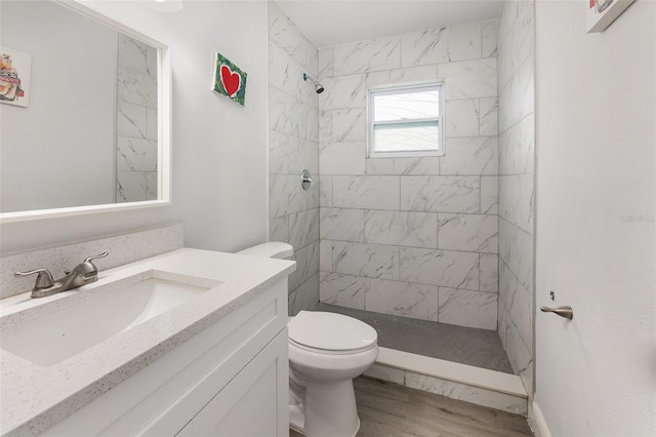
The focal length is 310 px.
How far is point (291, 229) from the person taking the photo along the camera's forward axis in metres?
2.46

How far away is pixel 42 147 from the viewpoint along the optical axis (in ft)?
3.00

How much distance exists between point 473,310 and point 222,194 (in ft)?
7.18

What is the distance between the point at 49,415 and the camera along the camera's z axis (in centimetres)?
42

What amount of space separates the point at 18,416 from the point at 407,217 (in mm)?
2602

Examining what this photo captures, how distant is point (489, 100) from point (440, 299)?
169 centimetres

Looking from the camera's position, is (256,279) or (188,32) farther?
(188,32)

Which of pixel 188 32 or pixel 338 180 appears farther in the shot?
pixel 338 180

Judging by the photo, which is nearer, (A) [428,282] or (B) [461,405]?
(B) [461,405]

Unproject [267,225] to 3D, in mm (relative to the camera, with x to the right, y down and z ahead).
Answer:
(-425, 46, 2143)

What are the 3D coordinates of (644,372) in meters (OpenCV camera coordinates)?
(0.67, 0.33, 0.66)

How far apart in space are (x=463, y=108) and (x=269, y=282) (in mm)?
2326

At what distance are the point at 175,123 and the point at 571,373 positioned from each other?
184 centimetres

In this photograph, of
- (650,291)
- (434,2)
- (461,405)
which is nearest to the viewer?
(650,291)

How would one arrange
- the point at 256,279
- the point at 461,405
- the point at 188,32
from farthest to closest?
the point at 461,405, the point at 188,32, the point at 256,279

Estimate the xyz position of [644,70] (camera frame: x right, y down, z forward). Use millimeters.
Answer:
(677, -317, 659)

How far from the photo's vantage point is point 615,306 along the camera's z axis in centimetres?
77

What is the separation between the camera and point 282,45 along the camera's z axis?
2311 mm

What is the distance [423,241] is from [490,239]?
1.71ft

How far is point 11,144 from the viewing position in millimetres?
846

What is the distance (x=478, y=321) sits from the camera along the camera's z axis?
257 cm

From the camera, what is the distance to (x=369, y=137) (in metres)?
2.86

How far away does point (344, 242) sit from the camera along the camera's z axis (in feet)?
9.69
